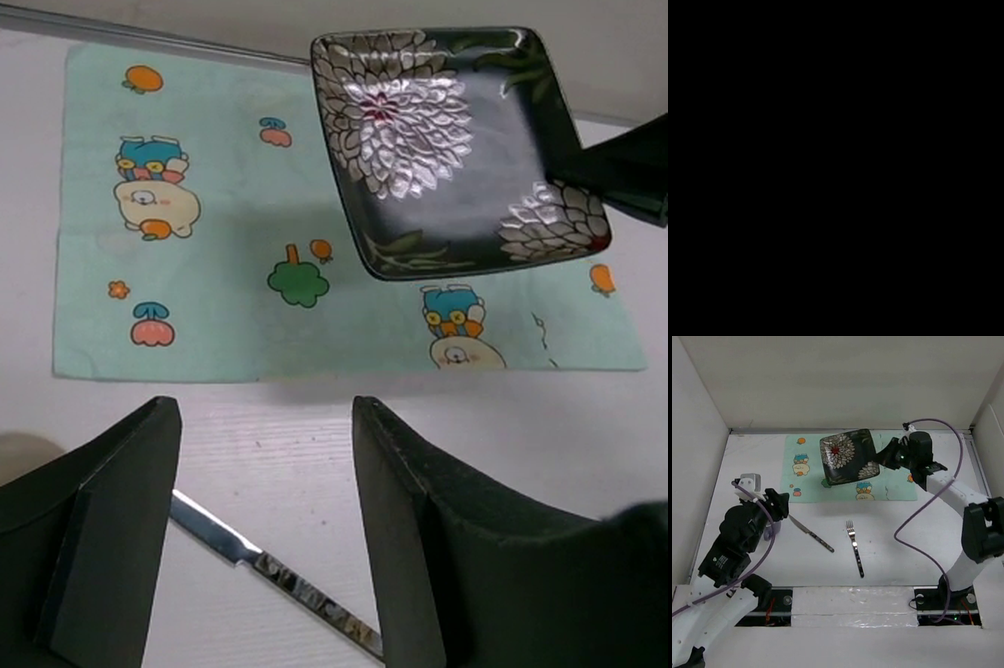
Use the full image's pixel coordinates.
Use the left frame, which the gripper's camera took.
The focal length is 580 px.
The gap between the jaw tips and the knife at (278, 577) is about 274 mm.
